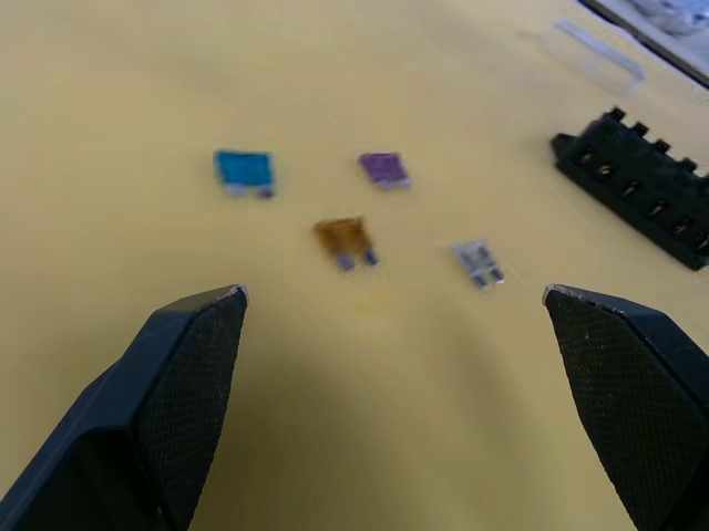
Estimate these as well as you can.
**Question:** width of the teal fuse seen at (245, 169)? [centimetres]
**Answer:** 2.0 centimetres

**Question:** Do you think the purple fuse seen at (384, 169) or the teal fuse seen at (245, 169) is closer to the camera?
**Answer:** That would be the teal fuse.

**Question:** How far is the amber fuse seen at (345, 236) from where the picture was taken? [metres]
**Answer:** 0.155 metres.

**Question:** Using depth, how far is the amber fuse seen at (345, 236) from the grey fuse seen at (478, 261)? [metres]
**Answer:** My estimate is 0.055 metres.

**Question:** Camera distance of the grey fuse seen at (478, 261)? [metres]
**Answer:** 0.172 metres from the camera.

